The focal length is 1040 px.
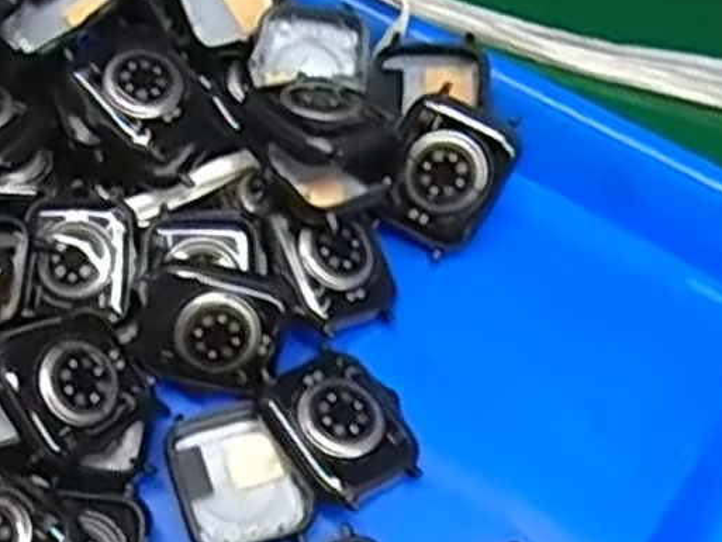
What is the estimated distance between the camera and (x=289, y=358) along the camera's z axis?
12.40 inches

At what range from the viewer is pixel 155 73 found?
326 mm

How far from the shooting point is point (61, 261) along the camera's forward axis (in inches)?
12.35

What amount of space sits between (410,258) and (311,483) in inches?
3.31

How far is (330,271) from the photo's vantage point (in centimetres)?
32.1

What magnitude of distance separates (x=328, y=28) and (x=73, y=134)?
0.300 ft

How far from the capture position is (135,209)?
0.33 m

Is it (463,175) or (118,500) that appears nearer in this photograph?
(118,500)

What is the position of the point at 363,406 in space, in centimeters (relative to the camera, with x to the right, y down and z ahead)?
(0.0, 4.0, 30.5)

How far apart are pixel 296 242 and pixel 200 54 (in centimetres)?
7.7

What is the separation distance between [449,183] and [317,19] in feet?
0.24

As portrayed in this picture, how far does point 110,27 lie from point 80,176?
0.05m

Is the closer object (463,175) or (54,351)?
(54,351)

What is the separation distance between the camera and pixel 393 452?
0.30 meters

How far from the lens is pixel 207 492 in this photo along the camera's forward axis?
0.985 ft

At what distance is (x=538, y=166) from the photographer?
34.0 centimetres

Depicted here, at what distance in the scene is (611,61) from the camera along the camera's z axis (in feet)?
1.29

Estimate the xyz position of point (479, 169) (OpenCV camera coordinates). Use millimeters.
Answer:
(34, -30, 334)

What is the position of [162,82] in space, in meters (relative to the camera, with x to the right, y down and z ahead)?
(-0.063, -0.059, 0.326)

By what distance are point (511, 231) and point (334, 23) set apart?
0.294 feet
